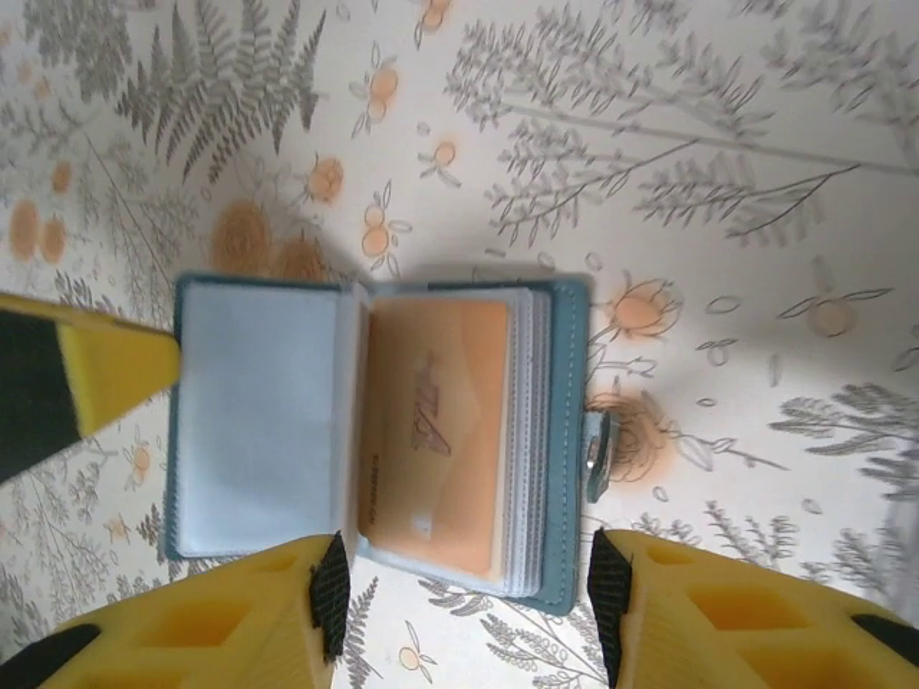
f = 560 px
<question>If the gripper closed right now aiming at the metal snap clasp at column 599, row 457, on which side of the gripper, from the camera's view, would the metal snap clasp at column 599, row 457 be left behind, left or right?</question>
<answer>right</answer>
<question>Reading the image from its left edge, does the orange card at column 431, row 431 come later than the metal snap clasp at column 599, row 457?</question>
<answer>no</answer>
